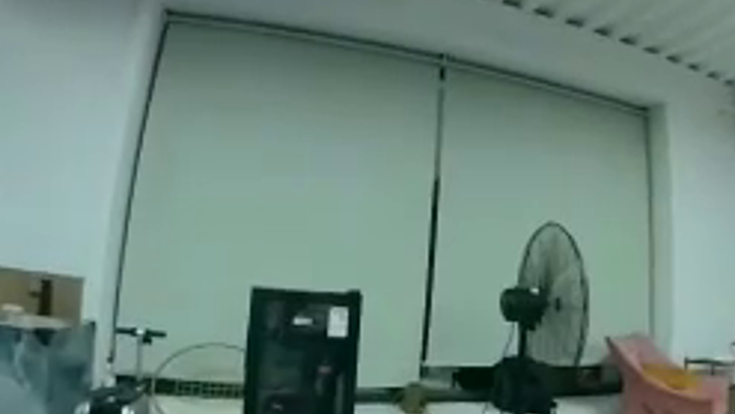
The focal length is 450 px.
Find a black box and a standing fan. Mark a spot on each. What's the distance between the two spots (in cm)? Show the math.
Black box: at (305, 373), depth ≈ 150.3 cm
Standing fan: at (549, 290), depth ≈ 214.5 cm
Gap in the image plane ≈ 107.4 cm
Depth gap = 214.5 - 150.3 = 64.2 cm
Total distance = √(gap in the image plane² + depth gap²) = √(107.4² + 64.2²) = 125.1 cm
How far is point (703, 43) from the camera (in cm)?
285.4
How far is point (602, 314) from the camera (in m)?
3.060
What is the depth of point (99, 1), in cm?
210.3
